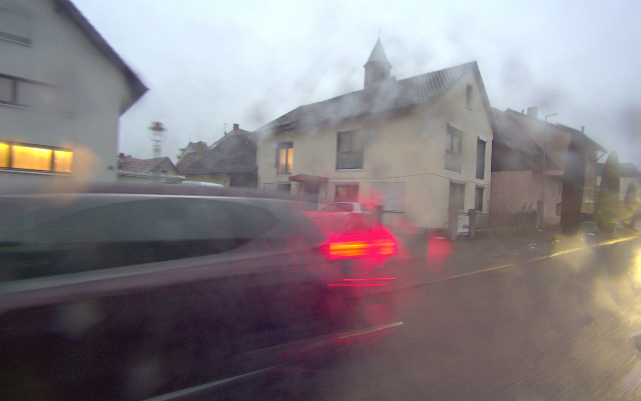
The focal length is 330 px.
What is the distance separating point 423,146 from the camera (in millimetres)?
15682

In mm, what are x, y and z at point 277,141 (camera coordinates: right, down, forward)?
(-3086, -4059, 23997)

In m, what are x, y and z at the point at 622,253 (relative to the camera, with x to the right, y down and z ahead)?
(9.37, 1.59, 10.26)

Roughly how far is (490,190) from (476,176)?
2.89 metres

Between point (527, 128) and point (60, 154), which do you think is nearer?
point (60, 154)

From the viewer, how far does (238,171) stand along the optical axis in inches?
1050

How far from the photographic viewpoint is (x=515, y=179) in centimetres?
2015

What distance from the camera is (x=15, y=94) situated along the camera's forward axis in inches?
589

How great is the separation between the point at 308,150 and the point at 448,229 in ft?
32.7

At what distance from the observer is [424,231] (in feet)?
50.8

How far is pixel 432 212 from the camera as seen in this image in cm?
1578

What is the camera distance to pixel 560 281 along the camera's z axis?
664cm

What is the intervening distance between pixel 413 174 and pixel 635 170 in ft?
145

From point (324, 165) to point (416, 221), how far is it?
20.8 feet

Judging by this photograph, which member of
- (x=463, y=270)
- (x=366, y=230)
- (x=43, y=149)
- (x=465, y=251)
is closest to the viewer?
(x=366, y=230)

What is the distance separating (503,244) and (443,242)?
2214 mm

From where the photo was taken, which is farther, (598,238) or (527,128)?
(527,128)

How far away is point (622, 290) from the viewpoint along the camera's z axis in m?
5.93

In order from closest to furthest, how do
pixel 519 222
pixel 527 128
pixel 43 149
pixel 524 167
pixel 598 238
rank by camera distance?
pixel 598 238
pixel 43 149
pixel 519 222
pixel 524 167
pixel 527 128

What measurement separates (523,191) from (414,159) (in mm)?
8665

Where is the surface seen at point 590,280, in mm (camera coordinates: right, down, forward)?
(5436, 1558, 6665)

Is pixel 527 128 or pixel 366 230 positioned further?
pixel 527 128

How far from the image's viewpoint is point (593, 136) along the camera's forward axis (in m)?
13.8
